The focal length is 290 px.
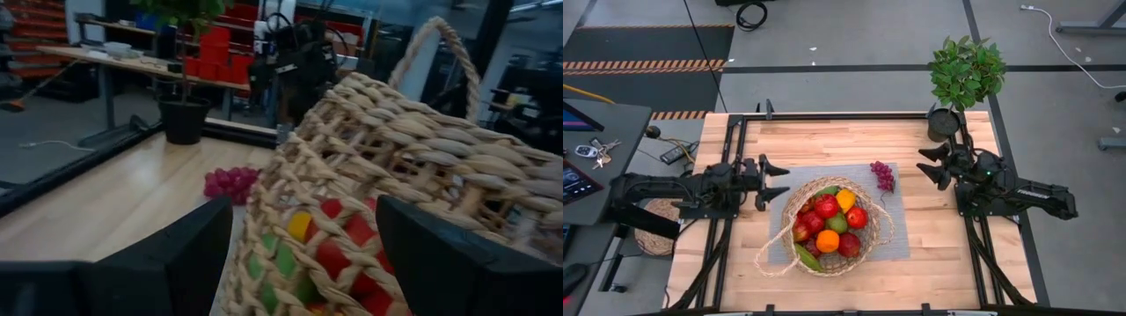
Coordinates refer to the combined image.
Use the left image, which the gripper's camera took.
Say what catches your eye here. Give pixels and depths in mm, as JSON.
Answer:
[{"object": "grapes", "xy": [230, 182], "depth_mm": 451}]

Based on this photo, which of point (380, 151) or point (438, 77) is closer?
point (380, 151)

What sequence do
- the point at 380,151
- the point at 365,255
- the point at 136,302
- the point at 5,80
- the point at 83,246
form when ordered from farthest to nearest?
the point at 5,80 → the point at 83,246 → the point at 380,151 → the point at 365,255 → the point at 136,302

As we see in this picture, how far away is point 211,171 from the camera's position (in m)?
0.585

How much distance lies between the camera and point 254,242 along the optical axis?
0.179 m

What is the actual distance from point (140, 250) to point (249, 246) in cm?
12.4

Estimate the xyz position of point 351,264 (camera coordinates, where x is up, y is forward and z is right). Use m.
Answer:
(-0.047, 0.128, 0.030)

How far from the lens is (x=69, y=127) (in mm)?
3136

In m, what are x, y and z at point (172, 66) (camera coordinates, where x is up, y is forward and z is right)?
(0.799, 2.435, -0.962)

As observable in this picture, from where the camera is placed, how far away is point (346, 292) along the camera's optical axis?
12.4 centimetres

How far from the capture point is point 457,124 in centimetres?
13.3

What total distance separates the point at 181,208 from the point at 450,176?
39.4cm

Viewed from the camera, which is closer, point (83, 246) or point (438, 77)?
point (83, 246)

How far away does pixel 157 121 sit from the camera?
748mm

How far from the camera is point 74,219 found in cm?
37.0

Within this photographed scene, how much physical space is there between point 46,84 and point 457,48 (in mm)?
5126

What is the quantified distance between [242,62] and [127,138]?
1915 mm

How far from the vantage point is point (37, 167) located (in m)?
2.261
